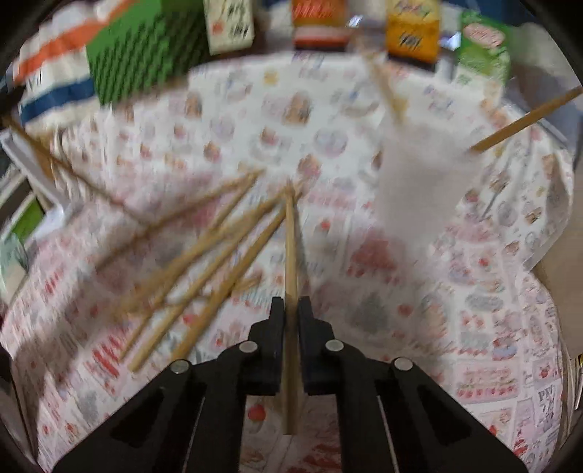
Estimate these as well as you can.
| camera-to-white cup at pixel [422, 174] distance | 13.2cm |
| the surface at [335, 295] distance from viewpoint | 15.7cm |
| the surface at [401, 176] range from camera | 15.0cm |
